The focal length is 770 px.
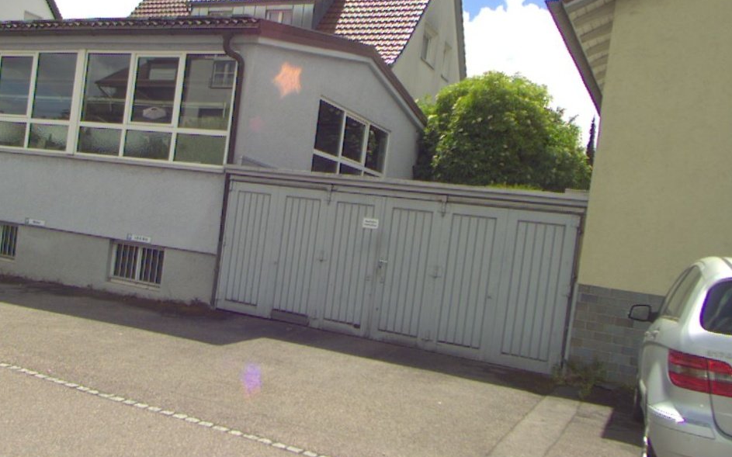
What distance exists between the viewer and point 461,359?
1019 cm

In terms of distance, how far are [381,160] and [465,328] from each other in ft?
27.3

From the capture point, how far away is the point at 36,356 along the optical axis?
6927 millimetres

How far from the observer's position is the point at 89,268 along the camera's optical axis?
12973 millimetres

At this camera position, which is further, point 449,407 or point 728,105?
point 728,105

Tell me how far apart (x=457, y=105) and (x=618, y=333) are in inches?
408

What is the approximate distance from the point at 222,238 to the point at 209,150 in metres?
2.55

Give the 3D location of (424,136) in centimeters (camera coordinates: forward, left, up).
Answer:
(1962, -137, 221)

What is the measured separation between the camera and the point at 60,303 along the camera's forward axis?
11.0 m

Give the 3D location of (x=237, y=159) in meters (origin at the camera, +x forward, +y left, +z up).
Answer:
(11.97, 2.04, 1.06)

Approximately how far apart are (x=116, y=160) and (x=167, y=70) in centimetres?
615

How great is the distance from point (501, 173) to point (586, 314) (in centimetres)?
906

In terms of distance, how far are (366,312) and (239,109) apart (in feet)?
12.1

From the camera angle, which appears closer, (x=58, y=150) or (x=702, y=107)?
(x=702, y=107)

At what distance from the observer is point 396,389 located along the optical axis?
784 cm

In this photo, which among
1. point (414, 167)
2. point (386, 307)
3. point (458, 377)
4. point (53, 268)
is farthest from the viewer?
point (414, 167)

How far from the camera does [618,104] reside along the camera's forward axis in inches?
379

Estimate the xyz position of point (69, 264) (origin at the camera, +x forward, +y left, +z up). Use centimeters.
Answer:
(1313, 532, -61)

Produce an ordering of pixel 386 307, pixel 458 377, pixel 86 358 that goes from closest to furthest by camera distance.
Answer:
pixel 86 358 → pixel 458 377 → pixel 386 307

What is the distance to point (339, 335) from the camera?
10759 millimetres

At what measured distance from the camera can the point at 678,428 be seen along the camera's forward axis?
4866 mm

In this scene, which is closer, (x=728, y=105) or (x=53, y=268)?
(x=728, y=105)

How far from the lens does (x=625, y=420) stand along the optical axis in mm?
7940
